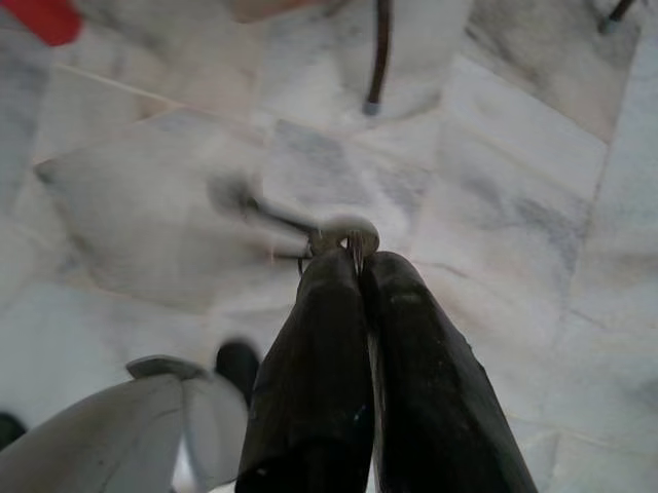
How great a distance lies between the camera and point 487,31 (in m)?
0.739

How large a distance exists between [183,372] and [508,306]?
0.557 m

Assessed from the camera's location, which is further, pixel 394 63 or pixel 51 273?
pixel 394 63

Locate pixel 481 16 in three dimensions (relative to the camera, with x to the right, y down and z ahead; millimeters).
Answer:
(277, -407, 740)

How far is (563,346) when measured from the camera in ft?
2.269

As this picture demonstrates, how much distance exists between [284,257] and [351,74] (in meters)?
0.327

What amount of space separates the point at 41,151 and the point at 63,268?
0.185m

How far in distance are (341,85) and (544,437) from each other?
66.6 cm

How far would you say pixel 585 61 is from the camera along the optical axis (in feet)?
2.516

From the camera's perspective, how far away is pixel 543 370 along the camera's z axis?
26.87 inches

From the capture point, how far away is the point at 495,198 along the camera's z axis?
70.4cm

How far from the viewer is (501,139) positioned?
2.351 ft

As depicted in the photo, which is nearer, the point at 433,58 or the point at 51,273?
the point at 51,273

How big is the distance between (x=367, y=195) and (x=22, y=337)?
1.827 feet

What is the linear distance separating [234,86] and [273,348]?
68.5 cm

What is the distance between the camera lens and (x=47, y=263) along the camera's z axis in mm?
615

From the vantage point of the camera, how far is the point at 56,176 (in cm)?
63.1

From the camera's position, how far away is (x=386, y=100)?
27.49 inches

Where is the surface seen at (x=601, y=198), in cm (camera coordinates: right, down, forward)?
(48.5, -7.8, 72.9)

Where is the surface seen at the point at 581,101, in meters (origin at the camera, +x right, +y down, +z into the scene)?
(0.463, -0.259, 0.752)
